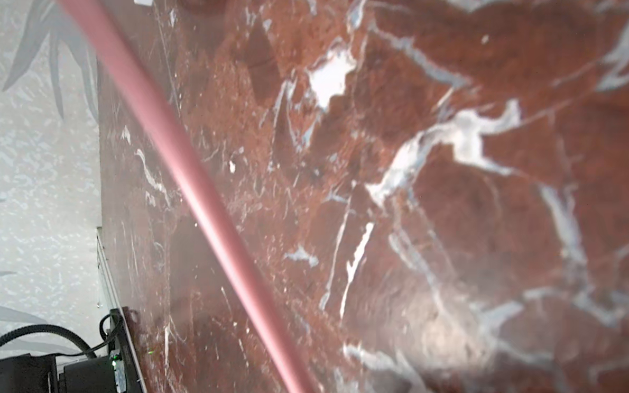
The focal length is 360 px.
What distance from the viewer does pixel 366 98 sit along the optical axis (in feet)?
0.33

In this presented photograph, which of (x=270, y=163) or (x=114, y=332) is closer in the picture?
(x=270, y=163)

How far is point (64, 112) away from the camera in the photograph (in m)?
0.60

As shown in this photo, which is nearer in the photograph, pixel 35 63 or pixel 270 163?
pixel 270 163

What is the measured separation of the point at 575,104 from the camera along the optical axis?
60 millimetres

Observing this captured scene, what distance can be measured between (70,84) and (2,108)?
0.310ft

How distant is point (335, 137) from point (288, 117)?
2.9 centimetres

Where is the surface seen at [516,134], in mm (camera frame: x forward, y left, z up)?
(68, -39, 11)

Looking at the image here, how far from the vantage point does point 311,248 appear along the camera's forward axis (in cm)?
12.4

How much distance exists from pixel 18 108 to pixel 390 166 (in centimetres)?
66.8

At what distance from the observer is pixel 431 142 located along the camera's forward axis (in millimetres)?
84

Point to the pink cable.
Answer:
(192, 176)

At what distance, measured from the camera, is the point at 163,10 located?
0.845 ft

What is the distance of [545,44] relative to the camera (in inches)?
2.54

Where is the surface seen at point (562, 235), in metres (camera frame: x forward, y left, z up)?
(0.061, -0.044, -0.007)

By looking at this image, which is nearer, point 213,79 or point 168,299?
point 213,79

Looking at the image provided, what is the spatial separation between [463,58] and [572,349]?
5.7 cm

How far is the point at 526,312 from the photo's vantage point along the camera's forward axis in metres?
0.07
